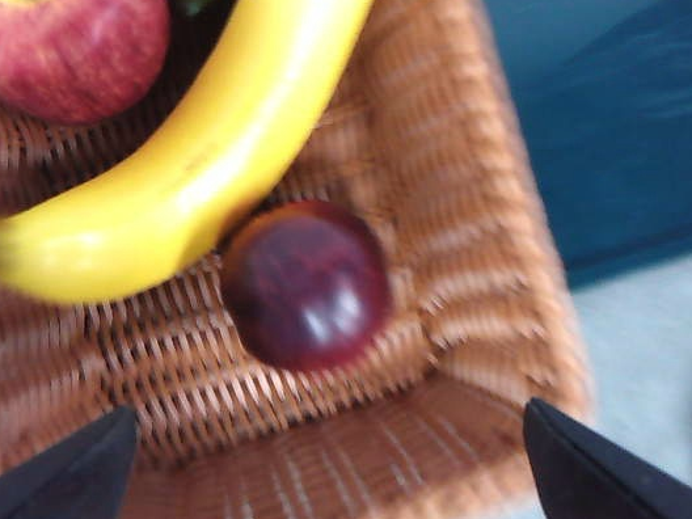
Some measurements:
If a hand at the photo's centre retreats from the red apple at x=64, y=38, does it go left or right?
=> Right.
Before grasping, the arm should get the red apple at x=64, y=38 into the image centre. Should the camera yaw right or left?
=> Left.
